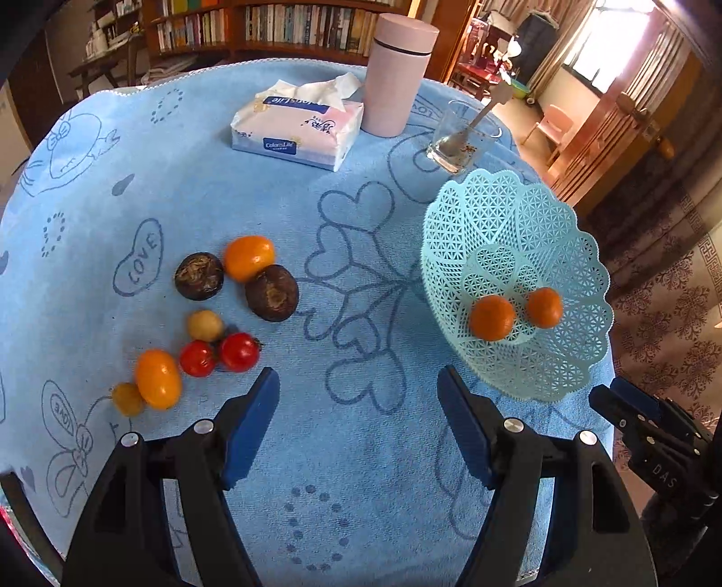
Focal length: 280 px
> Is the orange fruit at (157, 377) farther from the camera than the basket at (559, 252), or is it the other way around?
Looks like the basket.
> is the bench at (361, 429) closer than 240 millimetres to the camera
yes
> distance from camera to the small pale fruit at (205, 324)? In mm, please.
Looks like 176 millimetres.
